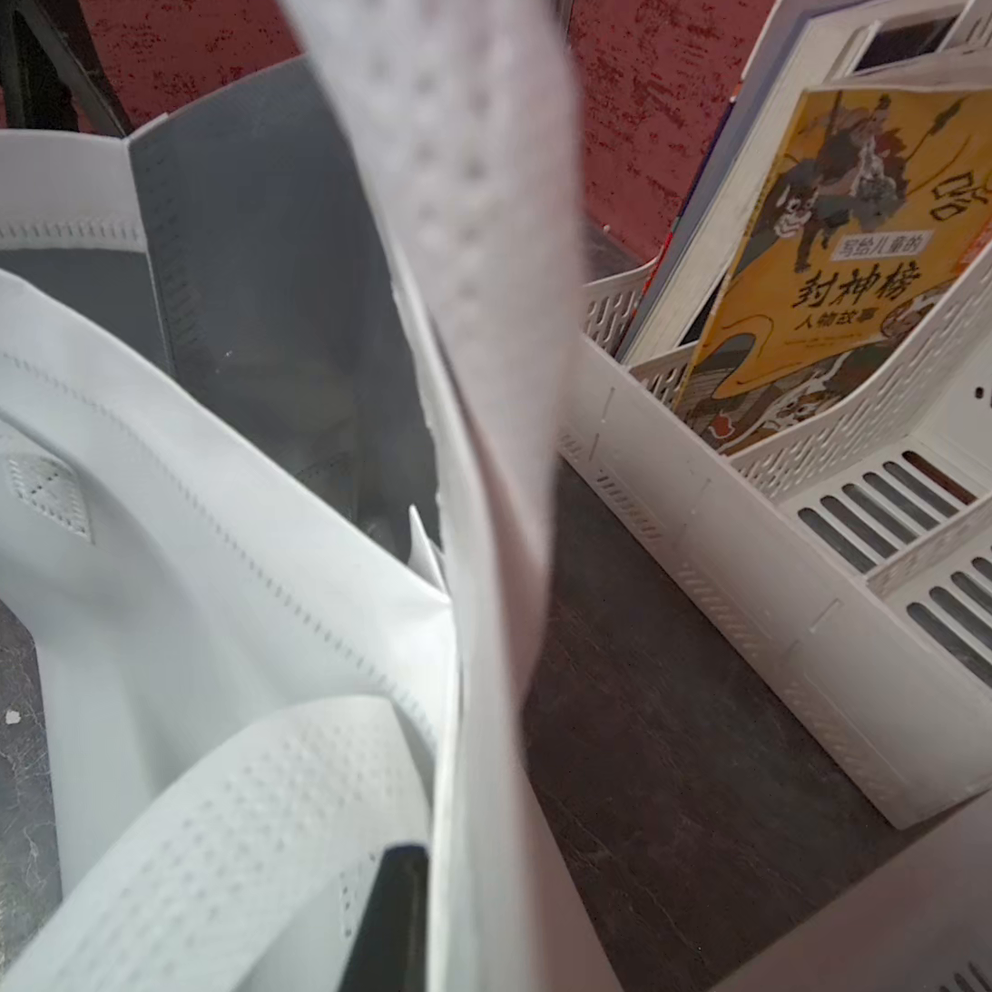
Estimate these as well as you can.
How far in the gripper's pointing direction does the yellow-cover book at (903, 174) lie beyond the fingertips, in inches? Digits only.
10.0
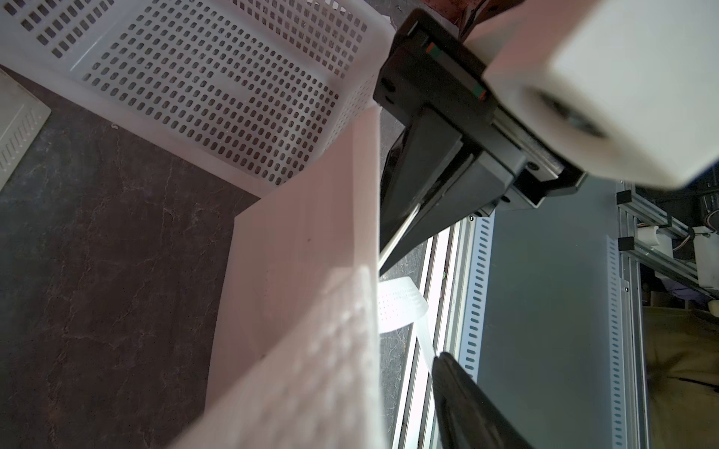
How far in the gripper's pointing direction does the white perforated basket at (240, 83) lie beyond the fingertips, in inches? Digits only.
12.6
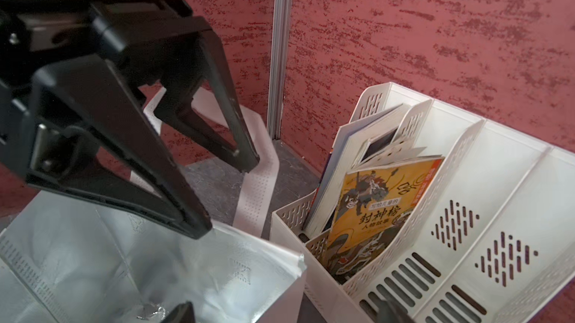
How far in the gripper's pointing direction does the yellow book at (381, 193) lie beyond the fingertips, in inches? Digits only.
9.5
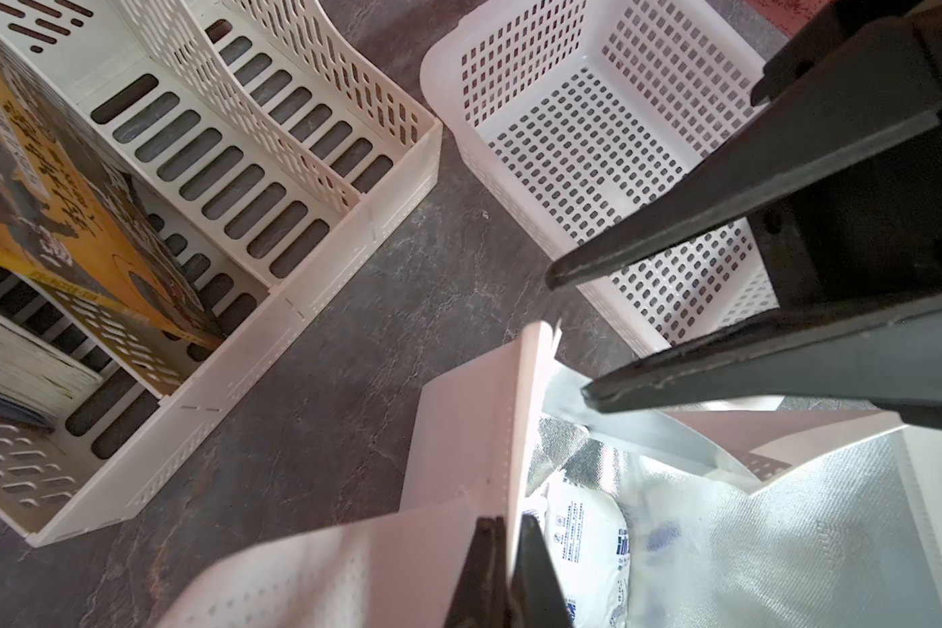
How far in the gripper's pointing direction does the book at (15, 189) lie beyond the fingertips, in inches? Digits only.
4.4
